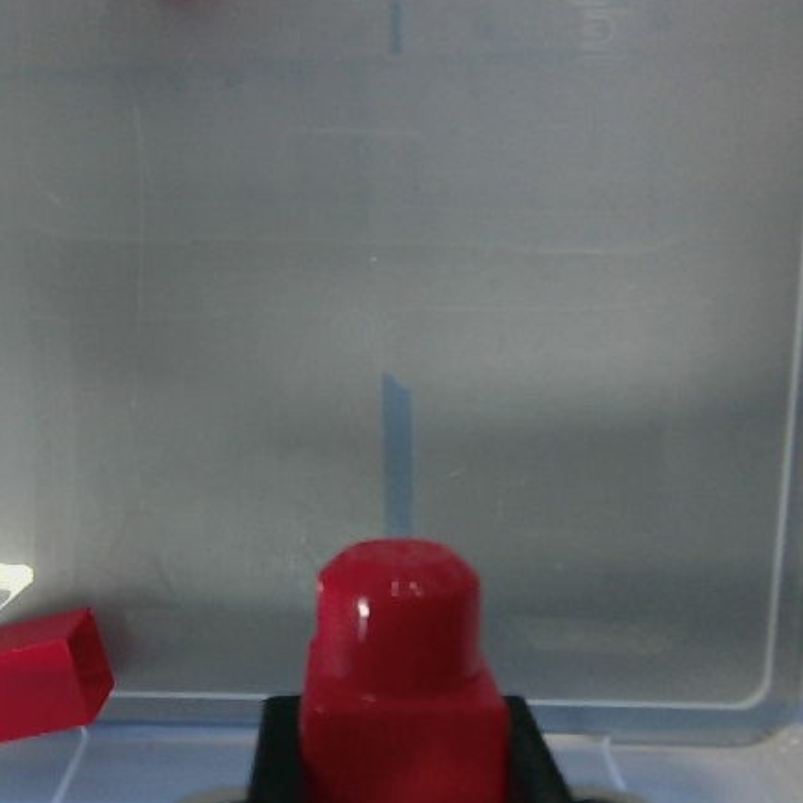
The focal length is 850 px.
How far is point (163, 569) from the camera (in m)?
0.303
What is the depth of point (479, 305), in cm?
29.1
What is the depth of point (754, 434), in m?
0.296
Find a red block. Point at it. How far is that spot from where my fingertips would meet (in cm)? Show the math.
Where the fingertips would meet: at (402, 740), depth: about 16.0 cm
Red block: at (34, 678), depth: about 27.5 cm
Ahead = object depth - fingertip depth = 27.5 - 16.0 = 11.5 cm
Right of the fingertips: about -11.0 cm
Down from the fingertips: about 2.2 cm
Straight-line distance = sqrt(ahead^2 + right^2 + down^2) = sqrt(11.5^2 + (-11.0)^2 + 2.2^2) = 16.1 cm
